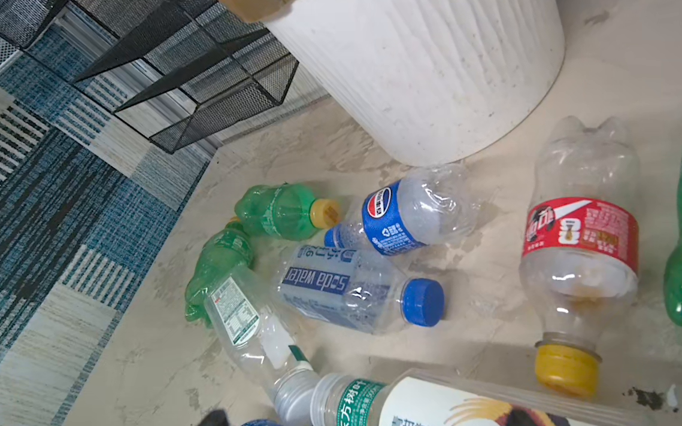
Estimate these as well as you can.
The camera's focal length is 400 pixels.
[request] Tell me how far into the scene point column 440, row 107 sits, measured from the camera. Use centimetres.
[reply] 33.9 cm
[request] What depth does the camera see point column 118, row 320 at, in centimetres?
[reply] 77.9 cm
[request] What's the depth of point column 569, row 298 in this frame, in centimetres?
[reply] 21.2 cm
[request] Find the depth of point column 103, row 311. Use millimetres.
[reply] 762 mm
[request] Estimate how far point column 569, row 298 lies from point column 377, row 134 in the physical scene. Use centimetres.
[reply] 24.1 cm
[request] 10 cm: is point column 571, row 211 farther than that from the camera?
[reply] yes
